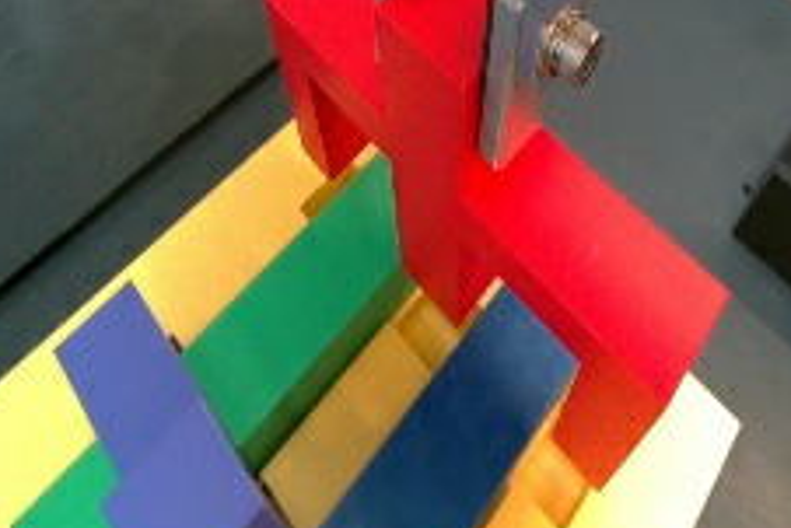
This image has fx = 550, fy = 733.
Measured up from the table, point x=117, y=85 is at 0.037 m.
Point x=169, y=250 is 0.054 m above the table.
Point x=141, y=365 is 0.097 m above the table.
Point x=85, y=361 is 0.097 m above the table.
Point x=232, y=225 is 0.054 m above the table.
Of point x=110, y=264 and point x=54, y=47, point x=110, y=264 is lower.
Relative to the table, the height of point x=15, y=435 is 0.054 m.
